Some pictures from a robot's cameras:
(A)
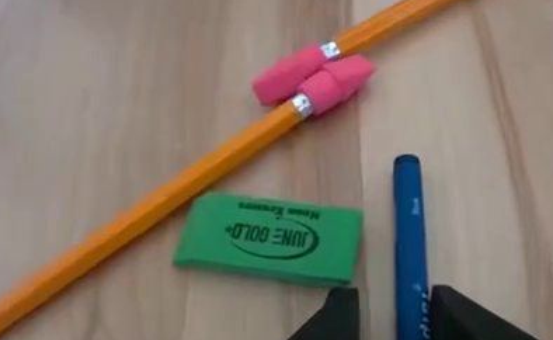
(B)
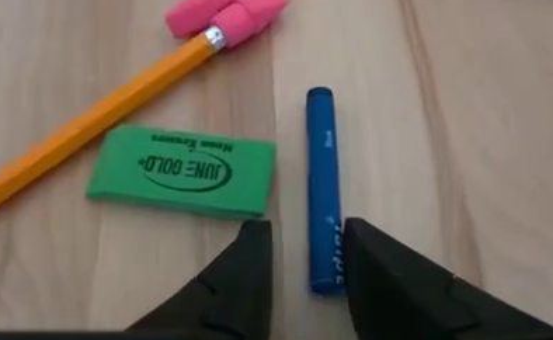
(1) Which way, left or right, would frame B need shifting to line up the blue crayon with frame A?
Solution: right
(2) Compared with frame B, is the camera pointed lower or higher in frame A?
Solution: higher
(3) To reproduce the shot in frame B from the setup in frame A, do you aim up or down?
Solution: down
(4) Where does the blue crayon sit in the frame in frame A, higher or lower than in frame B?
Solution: lower
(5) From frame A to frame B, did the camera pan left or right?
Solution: right
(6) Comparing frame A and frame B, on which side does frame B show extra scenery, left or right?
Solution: right
